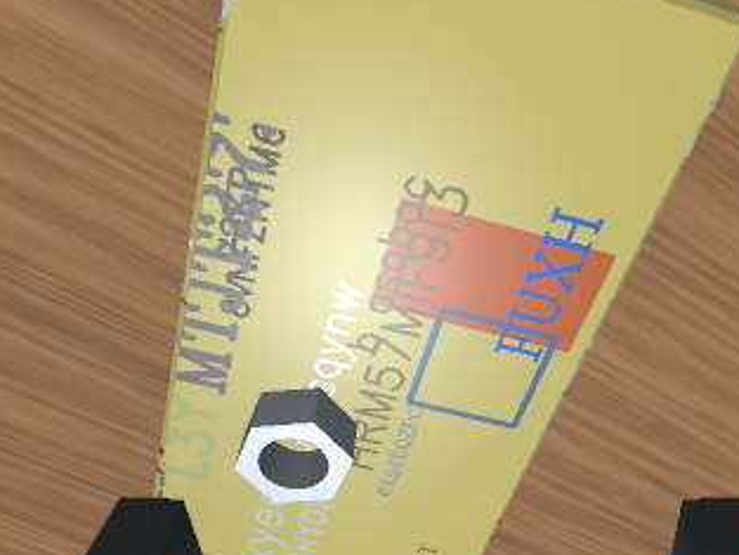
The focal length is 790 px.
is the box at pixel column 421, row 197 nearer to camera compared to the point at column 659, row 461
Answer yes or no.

yes

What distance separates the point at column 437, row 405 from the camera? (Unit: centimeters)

9.9 cm

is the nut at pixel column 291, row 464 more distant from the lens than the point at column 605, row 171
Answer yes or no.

yes

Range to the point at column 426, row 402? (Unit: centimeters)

9.9 cm

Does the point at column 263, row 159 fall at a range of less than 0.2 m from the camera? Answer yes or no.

yes

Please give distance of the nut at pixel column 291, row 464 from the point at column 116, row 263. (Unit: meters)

0.101 m

